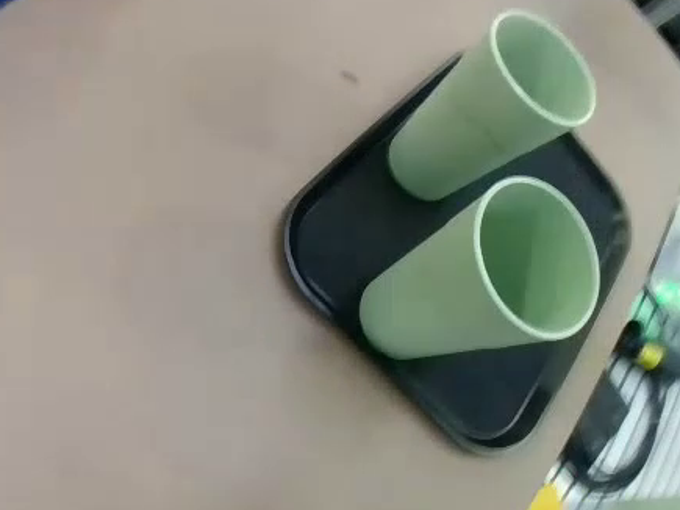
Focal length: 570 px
further back: the tray or the mint cup at (507, 276): The tray.
width (the mint cup at (507, 276)): 0.07 m.
